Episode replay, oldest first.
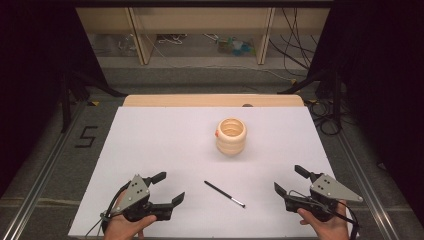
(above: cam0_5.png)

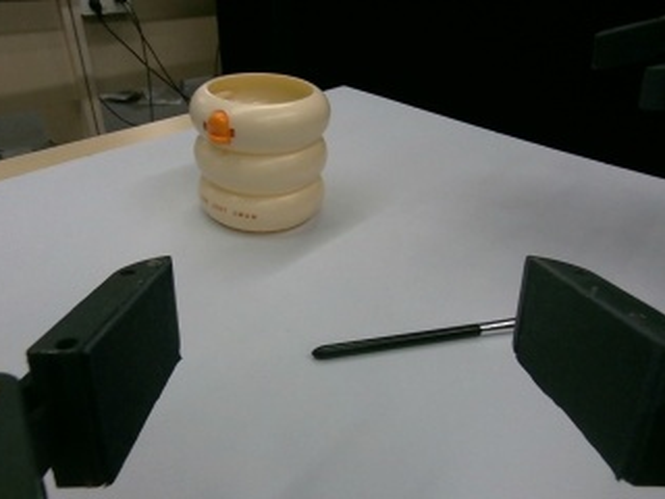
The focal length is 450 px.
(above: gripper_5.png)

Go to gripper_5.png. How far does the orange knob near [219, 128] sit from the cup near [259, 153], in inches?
approximately 1.2 inches
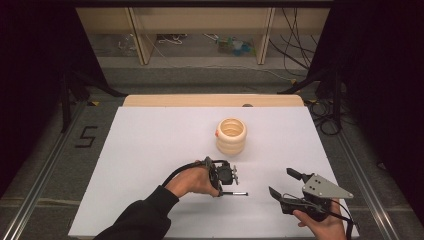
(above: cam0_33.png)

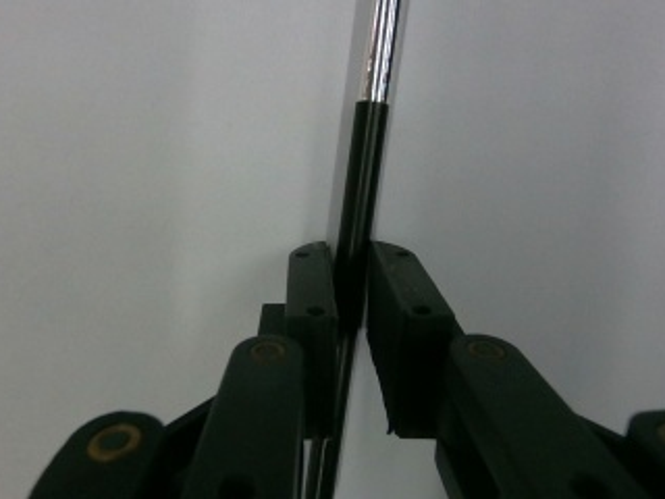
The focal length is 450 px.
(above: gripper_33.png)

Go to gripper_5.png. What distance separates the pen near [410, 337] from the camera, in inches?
approximately 10.4 inches
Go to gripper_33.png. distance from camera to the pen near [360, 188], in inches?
approximately 4.1 inches
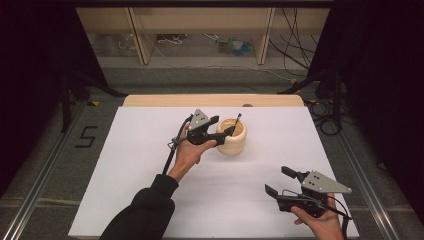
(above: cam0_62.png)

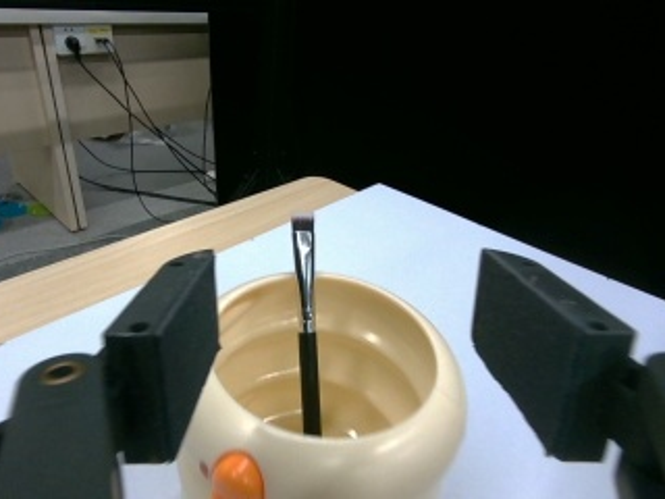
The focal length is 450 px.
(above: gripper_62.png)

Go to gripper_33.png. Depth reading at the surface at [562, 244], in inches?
approximately 4.4 inches
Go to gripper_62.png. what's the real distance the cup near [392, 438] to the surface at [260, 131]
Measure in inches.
approximately 50.9 inches
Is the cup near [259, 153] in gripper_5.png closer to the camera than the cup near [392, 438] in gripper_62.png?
no
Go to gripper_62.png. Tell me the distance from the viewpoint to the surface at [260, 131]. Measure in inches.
approximately 52.5 inches
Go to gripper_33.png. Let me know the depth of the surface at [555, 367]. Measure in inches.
approximately 4.5 inches
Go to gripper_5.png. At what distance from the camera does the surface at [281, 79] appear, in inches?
approximately 14.1 inches
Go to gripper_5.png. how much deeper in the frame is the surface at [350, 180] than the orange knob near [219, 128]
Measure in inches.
approximately 5.7 inches
